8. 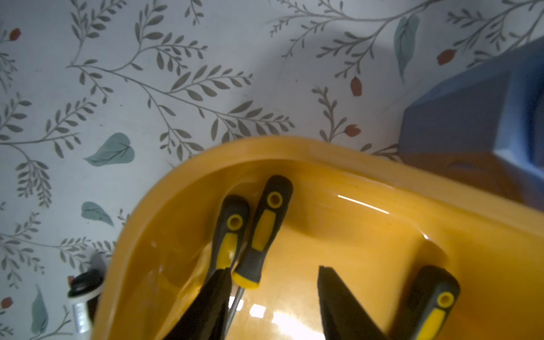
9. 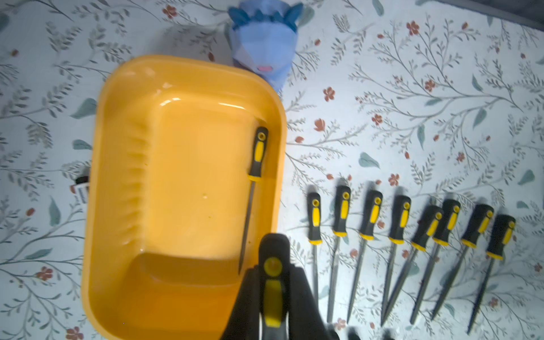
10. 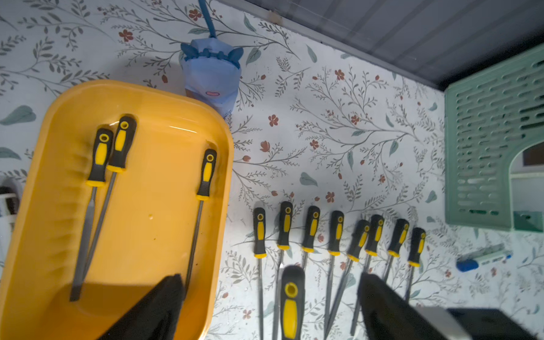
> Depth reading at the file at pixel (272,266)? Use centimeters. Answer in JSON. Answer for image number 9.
{"estimate_cm": 8.1}
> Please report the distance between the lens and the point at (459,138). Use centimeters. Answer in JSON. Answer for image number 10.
{"estimate_cm": 38.8}
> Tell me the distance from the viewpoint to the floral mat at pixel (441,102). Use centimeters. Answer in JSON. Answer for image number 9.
{"estimate_cm": 26.6}
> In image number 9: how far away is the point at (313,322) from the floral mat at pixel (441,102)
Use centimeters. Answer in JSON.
{"estimate_cm": 33.2}
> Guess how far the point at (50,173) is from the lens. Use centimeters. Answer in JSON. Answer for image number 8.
{"estimate_cm": 12.1}
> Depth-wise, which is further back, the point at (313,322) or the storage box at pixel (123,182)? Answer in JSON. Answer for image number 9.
{"estimate": "storage box at pixel (123,182)"}
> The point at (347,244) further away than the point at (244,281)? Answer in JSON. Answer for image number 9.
{"estimate": true}
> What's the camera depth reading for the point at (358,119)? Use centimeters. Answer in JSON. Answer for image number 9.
{"estimate_cm": 25.3}
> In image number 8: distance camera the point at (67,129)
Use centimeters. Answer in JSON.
{"estimate_cm": 11.9}
